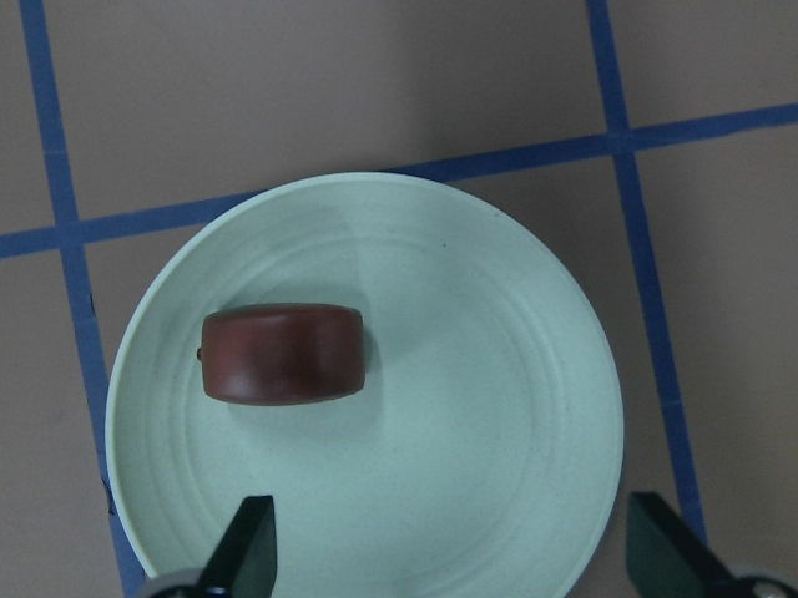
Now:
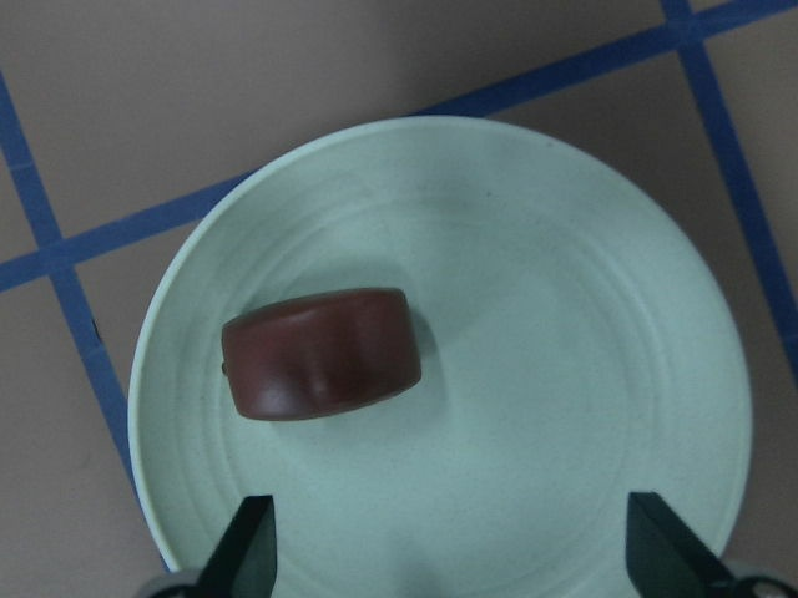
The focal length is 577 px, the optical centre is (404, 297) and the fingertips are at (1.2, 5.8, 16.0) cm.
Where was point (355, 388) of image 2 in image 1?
[307, 386]
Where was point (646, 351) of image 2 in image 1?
[550, 396]
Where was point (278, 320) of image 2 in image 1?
[253, 320]
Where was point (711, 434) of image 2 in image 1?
[591, 471]
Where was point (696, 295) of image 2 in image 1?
[594, 355]
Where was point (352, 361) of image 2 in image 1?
[308, 363]
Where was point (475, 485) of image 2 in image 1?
[394, 488]
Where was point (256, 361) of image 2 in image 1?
[229, 351]
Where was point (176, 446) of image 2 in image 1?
[144, 415]
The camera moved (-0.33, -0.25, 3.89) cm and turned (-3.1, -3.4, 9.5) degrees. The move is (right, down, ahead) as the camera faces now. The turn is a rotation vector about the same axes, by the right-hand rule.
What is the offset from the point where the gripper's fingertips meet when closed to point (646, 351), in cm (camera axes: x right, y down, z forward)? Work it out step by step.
In image 1: (550, 396)
Lens distortion: small
Corrected for the turn = (550, 396) rotated by (3.1, 3.4, -9.5) degrees = (598, 337)
Parallax in x = 598 - 646 = -48 px
Pixels from centre = 598 - 404 = 194 px
Depth = (focal length × move right - pixels from centre × move ahead) / parallax = (577 × (-0.33) - 194 × 3.89) / (-48) = (-190.41 - 754.66) / (-48) = -945.07 / (-48) = 19.7 cm
Right of the camera = (x - centre x) × depth / focal length = (646 - 404) × 19.7 / 577 = 8.3 cm
Down from the camera = (y - centre y) × depth / focal length = (351 - 297) × 19.7 / 577 = 1.8 cm
Offset = (right, down, depth) - fingertips = (8.3, 1.8, 19.7) - (1.2, 5.8, 16.0) = (7.1, -4.0, 3.7) cm
Would the fingertips close on that exact spot? no
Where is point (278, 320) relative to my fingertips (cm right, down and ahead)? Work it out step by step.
In image 1: (253, 320)
Lens distortion: small
Corrected for the turn = (253, 320) rotated by (3.1, 3.4, -9.5) degrees = (292, 310)
Parallax in x = 292 - 278 = 14 px
Pixels from centre = 292 - 404 = -112 px
Depth = (focal length × move right - pixels from centre × move ahead) / parallax = (577 × (-0.33) - (-112) × 3.89) / 14 = (-190.41 - (-435.68)) / 14 = 245.27 / 14 = 17.5 cm
Right of the camera = (x - centre x) × depth / focal length = (278 - 404) × 17.5 / 577 = -3.8 cm
Down from the camera = (y - centre y) × depth / focal length = (320 - 297) × 17.5 / 577 = 0.7 cm
Offset = (right, down, depth) - fingertips = (-3.8, 0.7, 17.5) - (1.2, 5.8, 16.0) = (-5.0, -5.1, 1.5) cm
Would the fingertips close on that exact spot? no
